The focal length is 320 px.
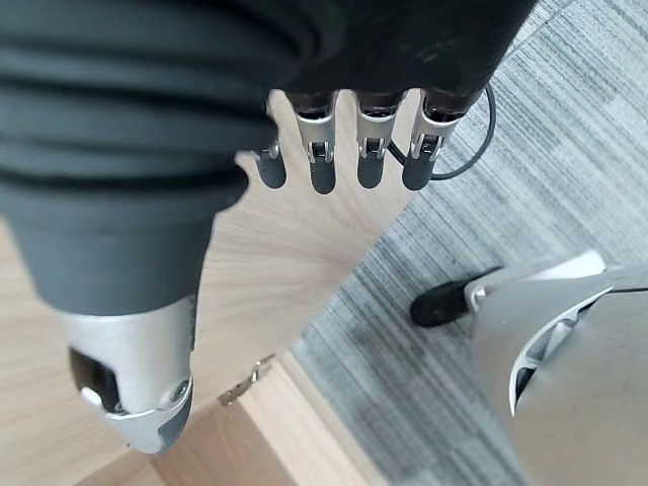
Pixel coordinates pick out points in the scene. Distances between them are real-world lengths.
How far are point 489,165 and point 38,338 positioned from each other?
0.633 m

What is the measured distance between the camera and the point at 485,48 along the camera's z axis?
6.6 cm

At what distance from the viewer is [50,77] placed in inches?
1.45

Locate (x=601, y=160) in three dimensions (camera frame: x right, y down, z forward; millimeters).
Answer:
(481, -161, 513)

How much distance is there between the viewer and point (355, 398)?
611mm

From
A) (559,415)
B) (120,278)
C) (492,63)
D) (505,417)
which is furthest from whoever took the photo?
(505,417)

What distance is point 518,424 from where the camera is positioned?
8.05 inches

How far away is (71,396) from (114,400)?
99 mm

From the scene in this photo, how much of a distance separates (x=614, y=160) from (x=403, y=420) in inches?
22.24

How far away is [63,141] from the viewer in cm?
4.0

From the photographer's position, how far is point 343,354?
615 mm

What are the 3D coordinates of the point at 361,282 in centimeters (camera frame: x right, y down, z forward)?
(10.5, 4.5, 60.6)

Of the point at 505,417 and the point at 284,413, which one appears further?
the point at 284,413

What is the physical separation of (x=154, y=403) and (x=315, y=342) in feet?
1.884

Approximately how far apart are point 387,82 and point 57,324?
120 millimetres

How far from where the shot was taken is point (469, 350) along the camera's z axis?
56.5cm

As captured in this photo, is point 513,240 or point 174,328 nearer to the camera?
point 174,328

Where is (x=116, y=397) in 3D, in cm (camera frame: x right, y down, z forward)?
(-3.8, 2.8, 6.4)

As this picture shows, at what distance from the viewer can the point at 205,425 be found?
1.959ft

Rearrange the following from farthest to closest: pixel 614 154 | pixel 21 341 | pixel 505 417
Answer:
pixel 614 154, pixel 505 417, pixel 21 341

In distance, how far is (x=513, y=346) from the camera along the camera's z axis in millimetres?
236

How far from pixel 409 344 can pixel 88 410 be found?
1.735 feet

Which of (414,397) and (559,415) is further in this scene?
(414,397)
